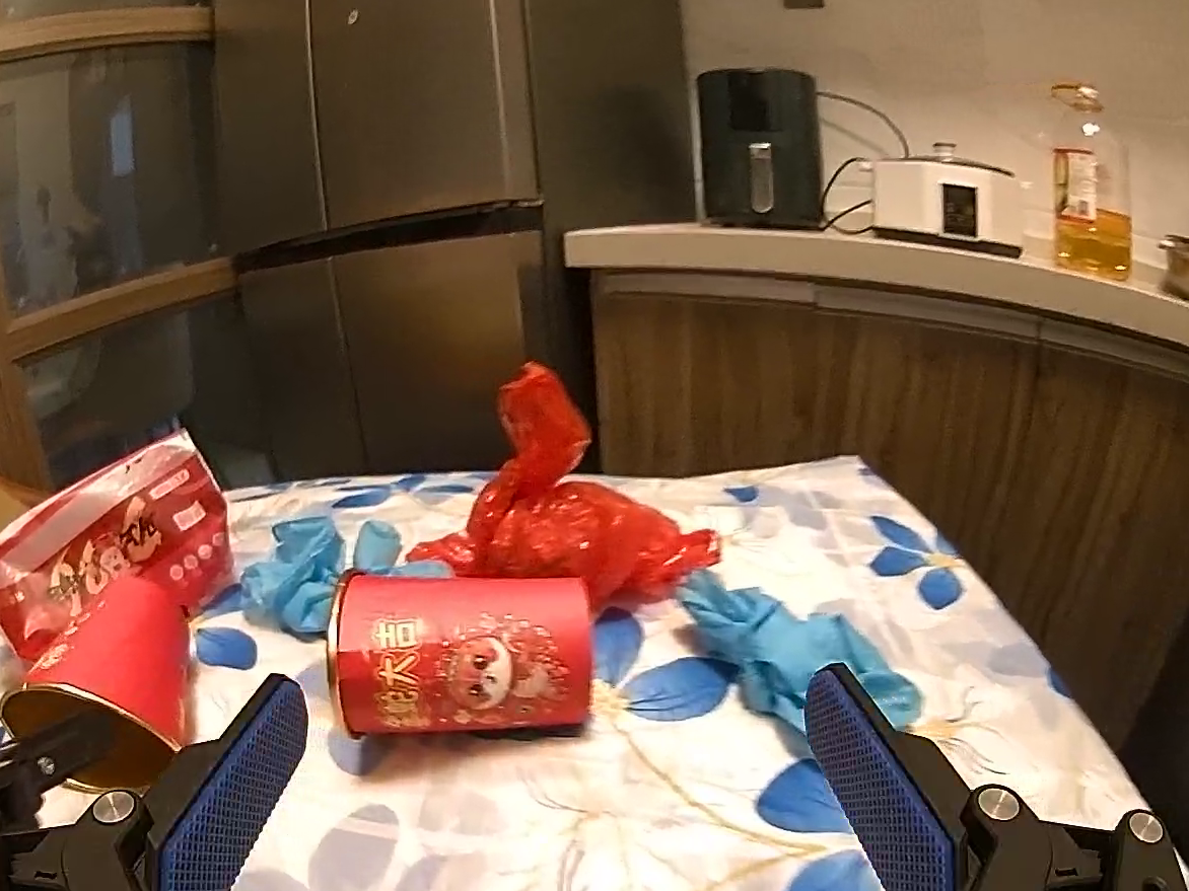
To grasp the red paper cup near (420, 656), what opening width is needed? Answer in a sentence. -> Width-wise, the red paper cup near (420, 656) comes in at 50 mm.
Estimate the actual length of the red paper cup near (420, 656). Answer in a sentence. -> The estimate for the length of the red paper cup near (420, 656) is 82 mm.
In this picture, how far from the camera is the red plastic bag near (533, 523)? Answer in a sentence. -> The red plastic bag near (533, 523) lies at roughly 261 mm from the camera.
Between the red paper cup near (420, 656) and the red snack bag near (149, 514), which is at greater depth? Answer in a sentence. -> In this photo, of the red paper cup near (420, 656) and the red snack bag near (149, 514), the more distant one is the red snack bag.
